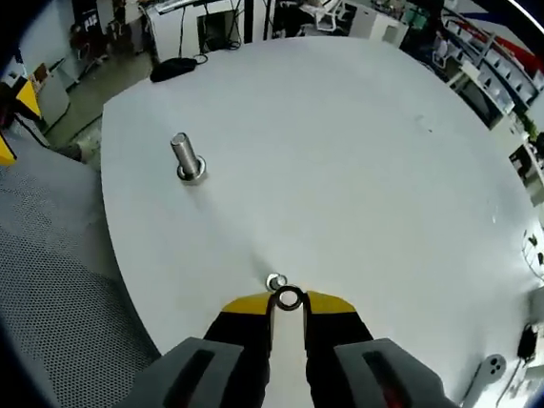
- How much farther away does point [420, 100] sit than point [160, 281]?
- Approx. 20.0 centimetres.
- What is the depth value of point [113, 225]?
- Approx. 19.9 centimetres.
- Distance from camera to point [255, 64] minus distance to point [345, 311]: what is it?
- Approx. 28.4 centimetres.
